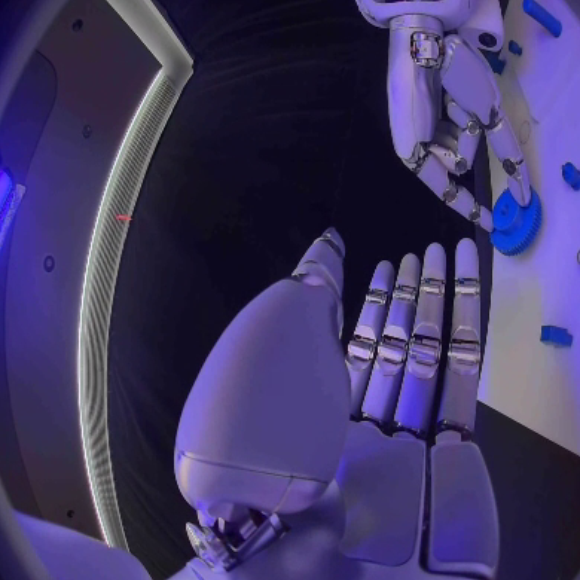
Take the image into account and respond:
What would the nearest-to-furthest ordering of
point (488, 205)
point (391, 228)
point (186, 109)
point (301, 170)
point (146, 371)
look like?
point (488, 205)
point (391, 228)
point (301, 170)
point (146, 371)
point (186, 109)

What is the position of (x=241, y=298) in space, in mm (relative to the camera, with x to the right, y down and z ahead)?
(-168, 22, 704)

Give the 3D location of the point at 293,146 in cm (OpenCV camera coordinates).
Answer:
(0.4, -44.1, 71.5)

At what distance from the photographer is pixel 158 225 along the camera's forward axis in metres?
0.937

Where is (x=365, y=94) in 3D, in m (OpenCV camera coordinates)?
(0.278, -0.641, 0.646)

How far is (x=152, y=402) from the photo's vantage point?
2.683 ft

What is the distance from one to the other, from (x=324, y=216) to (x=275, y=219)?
0.171 m

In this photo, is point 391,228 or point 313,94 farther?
point 313,94

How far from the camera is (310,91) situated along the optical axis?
2.415 ft

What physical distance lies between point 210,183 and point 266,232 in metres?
0.379

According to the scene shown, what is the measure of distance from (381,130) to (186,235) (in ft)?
2.813

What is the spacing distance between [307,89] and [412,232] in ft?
2.234

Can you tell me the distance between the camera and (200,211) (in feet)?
2.731

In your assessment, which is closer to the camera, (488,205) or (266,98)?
(488,205)

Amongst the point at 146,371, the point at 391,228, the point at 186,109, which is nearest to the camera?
the point at 391,228

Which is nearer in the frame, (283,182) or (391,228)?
(391,228)

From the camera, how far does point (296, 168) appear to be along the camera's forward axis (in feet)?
2.284

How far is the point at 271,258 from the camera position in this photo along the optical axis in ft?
2.241

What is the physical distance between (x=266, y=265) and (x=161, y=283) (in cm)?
56.4

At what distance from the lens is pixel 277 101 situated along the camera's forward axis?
0.786 meters

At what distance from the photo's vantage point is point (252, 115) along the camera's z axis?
0.824 meters

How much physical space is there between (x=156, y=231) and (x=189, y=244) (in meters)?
0.295

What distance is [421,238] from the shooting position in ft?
1.720
